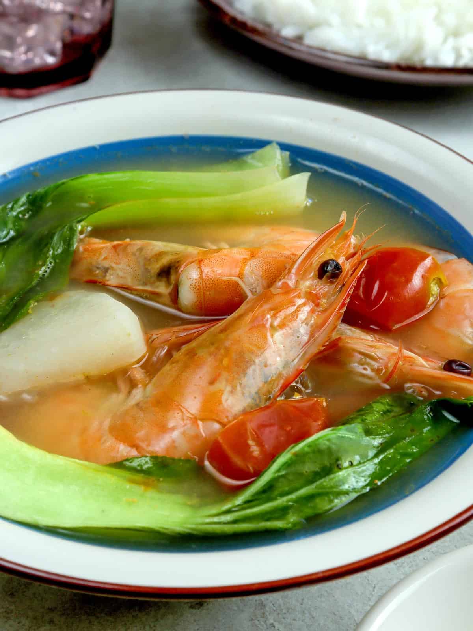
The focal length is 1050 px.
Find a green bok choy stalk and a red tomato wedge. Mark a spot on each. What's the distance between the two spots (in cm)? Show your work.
Green bok choy stalk: pixel (258, 161), depth ≈ 45.5 cm
Red tomato wedge: pixel (265, 435), depth ≈ 32.9 cm
Gap across the image ≈ 10.4 cm
Depth gap = 45.5 - 32.9 = 12.6 cm
Total distance = √(gap across the image² + depth gap²) = √(10.4² + 12.6²) = 16.3 cm
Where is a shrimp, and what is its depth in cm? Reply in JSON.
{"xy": [244, 355], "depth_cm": 34.5}
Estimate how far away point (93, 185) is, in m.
0.431
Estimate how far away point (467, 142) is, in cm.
53.0
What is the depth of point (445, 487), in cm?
30.8
